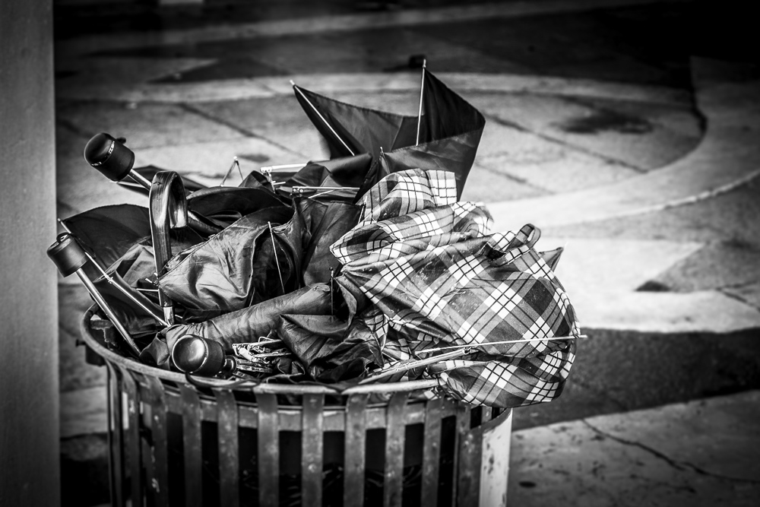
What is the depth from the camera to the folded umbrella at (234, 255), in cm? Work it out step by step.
Edge pixels: (160, 287), (292, 210)
Actual size parallel to the image plane ~ 21.2 cm
Size in the image = sqrt((292 - 160)**2 + (287 - 210)**2) = 153 px
Focal length ~ 2720 px
Depth = focal length * actual size / size in the image = 2720 * 21.2 / 153 = 376.9 cm
